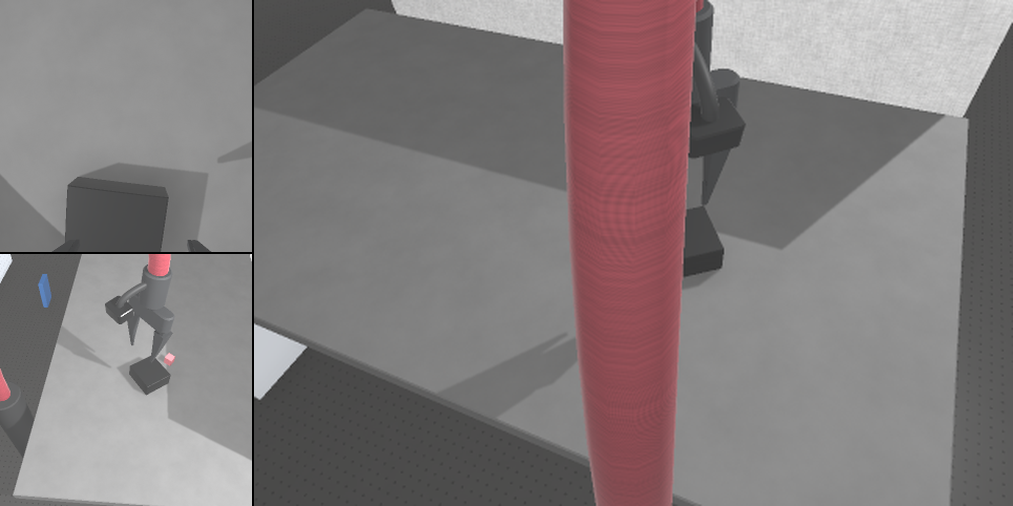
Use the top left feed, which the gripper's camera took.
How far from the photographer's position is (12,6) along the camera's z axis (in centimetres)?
27.3

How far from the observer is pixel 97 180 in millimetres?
261

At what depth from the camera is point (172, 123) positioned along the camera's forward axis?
0.26 metres

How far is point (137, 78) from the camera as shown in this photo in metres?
0.27

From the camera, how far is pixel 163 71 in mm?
264

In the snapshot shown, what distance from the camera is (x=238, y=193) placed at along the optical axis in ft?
0.85

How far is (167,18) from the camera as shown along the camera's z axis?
0.26 m
